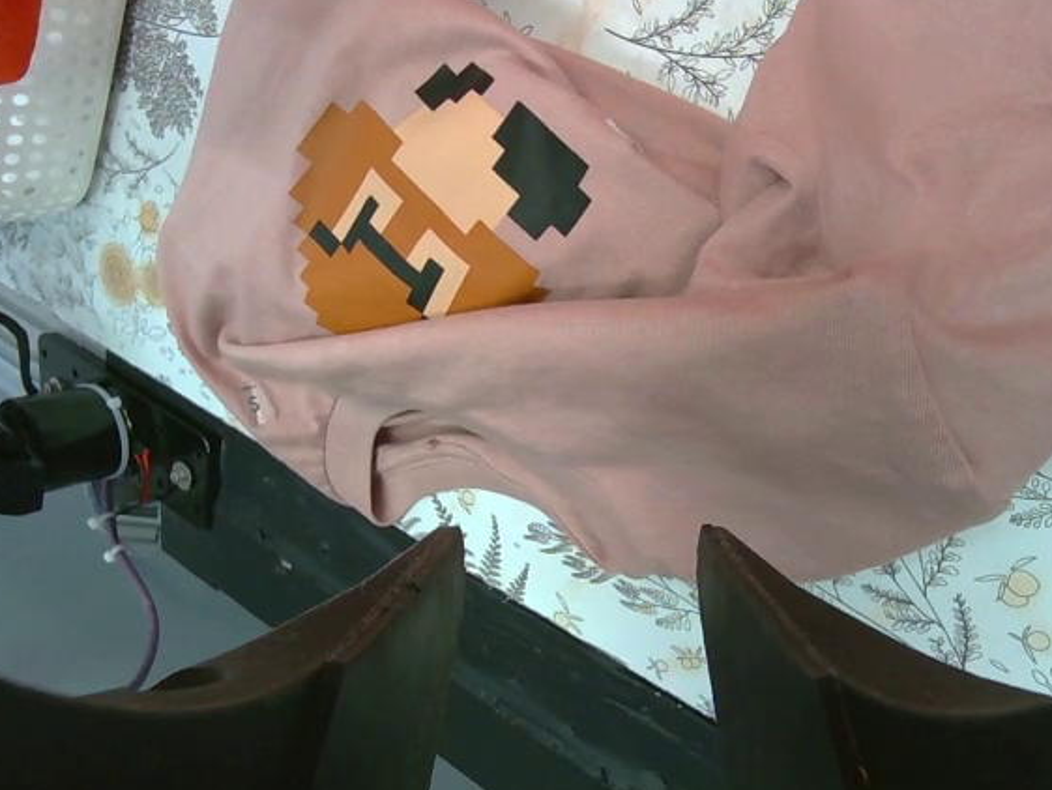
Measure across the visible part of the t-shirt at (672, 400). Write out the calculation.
Physical span ≈ 15.7 cm
Endpoints: (672, 96), (672, 575)
Span in pixels = 575 - 96 = 479 px
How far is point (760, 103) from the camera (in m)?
0.233
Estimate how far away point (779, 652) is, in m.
0.085
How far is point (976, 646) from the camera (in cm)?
25.3
